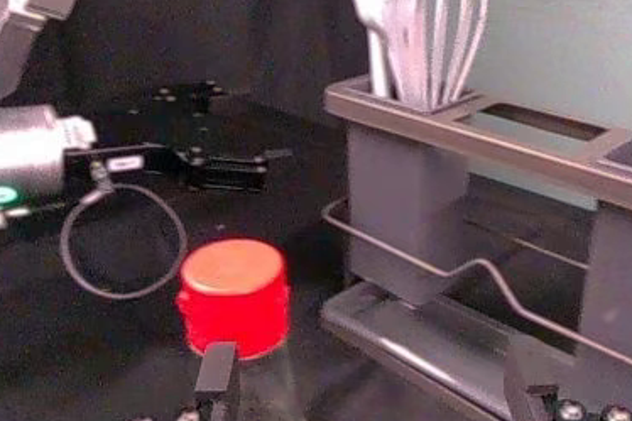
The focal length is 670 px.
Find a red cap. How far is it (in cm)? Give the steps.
Location: (235, 293)
Opposite edges: (178, 298), (288, 298)
Size in the image = 288 - 178 = 110 px
True size ≈ 3.0 cm
Distance from the camera = focal length * true size / size in the image = 670 * 3.0 / 110 = 18.3 cm
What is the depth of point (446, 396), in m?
0.37
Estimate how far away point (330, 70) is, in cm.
104.6
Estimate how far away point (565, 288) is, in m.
0.48
